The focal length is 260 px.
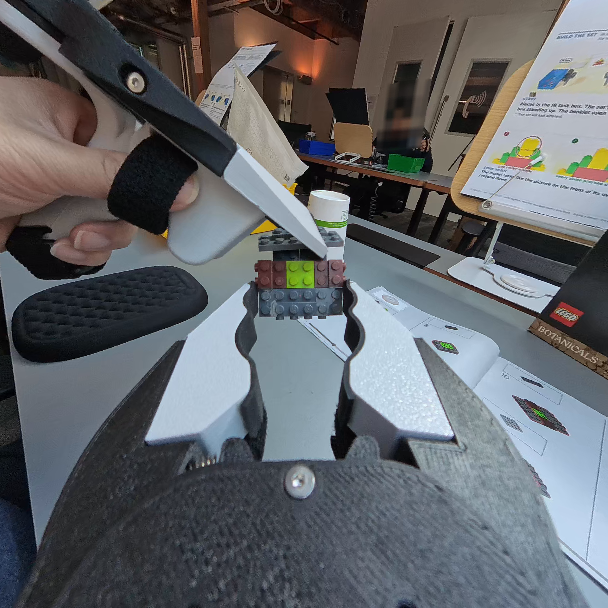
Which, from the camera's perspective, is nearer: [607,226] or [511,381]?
[511,381]

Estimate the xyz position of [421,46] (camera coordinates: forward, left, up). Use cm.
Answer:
(369.1, -169.8, 372.3)

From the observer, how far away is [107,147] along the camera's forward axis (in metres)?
0.11

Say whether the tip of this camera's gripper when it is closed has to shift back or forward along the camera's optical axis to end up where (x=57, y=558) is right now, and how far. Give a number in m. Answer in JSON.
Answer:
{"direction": "back", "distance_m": 0.109}

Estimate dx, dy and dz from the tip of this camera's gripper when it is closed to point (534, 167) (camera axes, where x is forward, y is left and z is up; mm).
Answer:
(235, -352, 195)

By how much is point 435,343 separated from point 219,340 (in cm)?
29.8

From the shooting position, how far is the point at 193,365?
0.08 m

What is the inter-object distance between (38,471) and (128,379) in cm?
7.9

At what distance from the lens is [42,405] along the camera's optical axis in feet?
0.68

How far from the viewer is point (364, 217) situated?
6.948 feet

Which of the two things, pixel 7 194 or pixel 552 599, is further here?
pixel 7 194

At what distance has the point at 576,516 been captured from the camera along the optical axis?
0.607 ft

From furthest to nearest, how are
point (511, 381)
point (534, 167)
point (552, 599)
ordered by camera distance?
1. point (534, 167)
2. point (511, 381)
3. point (552, 599)

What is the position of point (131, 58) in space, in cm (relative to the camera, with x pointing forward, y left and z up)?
(8.3, 5.6, 8.0)

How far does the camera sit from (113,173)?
0.336 feet

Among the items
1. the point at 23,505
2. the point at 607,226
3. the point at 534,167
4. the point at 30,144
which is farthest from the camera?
the point at 534,167

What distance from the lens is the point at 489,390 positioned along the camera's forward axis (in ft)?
0.89

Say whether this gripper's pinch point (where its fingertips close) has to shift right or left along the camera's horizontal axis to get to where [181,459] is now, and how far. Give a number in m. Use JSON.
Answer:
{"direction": "left", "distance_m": 0.026}

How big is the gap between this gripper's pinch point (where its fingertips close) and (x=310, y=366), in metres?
0.14

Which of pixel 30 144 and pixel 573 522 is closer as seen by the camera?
pixel 30 144

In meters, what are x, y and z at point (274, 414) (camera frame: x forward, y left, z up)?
(0.224, 0.026, -0.097)

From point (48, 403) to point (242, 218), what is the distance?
0.23 m

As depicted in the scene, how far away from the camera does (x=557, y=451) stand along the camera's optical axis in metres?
0.23

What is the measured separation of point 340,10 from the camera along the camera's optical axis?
15.908 feet

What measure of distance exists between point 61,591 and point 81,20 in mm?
144

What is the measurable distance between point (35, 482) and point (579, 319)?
55.4 centimetres

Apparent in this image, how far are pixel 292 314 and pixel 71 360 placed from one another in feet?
0.81
